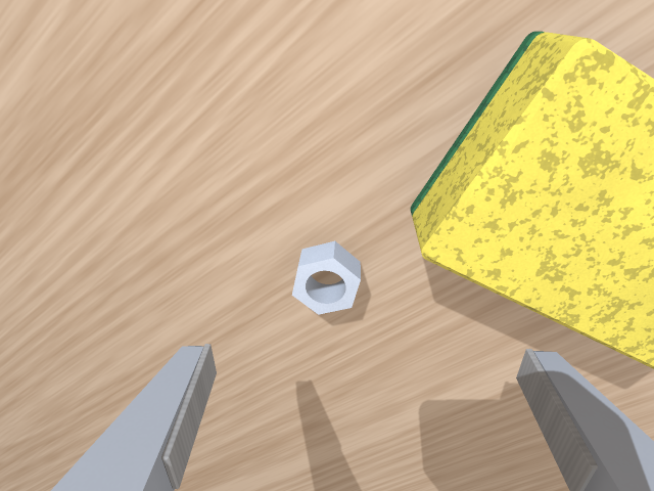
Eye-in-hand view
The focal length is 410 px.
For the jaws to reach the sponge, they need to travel 5.3 centimeters right, 4.7 centimeters up and 2.0 centimeters forward.
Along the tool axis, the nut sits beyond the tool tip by 5.2 centimeters.
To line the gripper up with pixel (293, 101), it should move 2.5 centimeters left and 6.4 centimeters up.
